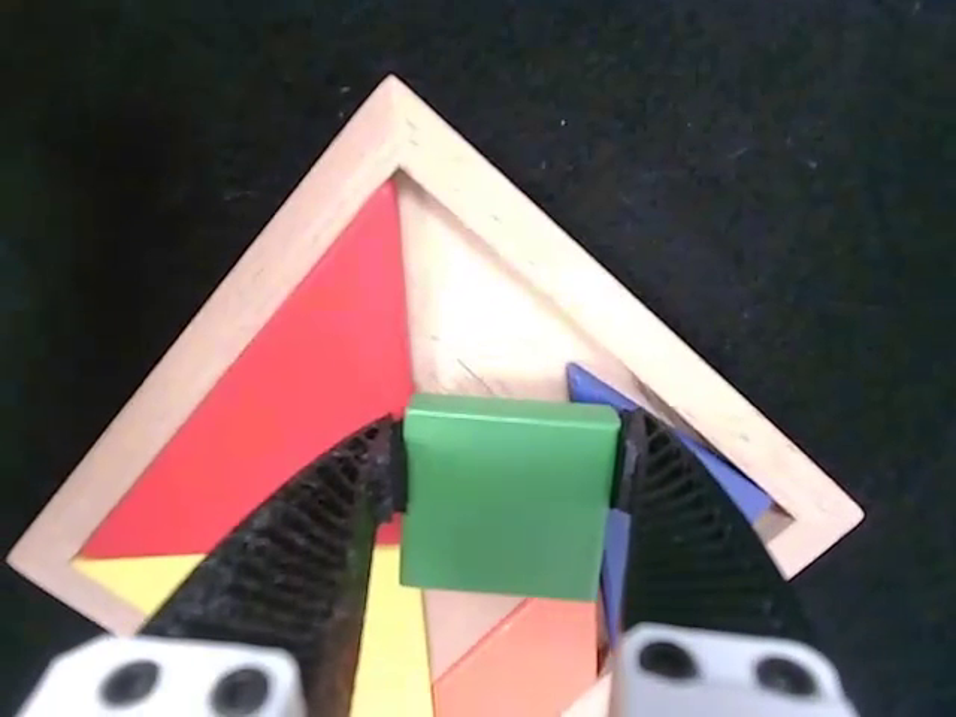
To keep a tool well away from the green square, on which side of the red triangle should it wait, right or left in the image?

left

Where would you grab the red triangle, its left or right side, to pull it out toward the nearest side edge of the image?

left

